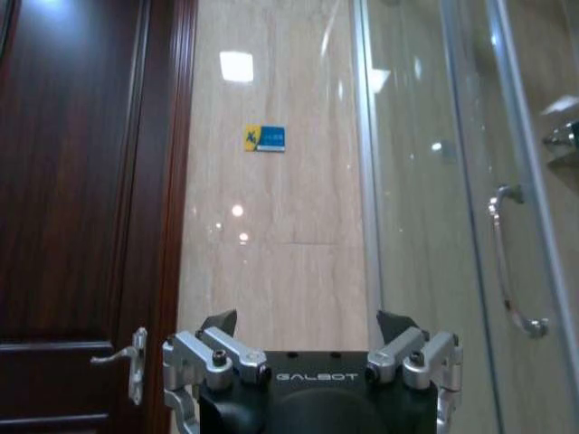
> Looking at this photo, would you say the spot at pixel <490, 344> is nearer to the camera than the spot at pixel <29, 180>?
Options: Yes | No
Yes
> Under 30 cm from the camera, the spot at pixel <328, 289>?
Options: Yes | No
No
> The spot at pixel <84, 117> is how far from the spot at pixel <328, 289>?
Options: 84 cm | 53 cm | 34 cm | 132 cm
84 cm
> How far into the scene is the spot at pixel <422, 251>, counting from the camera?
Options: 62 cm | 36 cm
62 cm
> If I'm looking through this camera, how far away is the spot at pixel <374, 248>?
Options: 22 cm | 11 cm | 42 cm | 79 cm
79 cm
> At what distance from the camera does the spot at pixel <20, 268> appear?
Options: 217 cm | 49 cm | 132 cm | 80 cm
80 cm
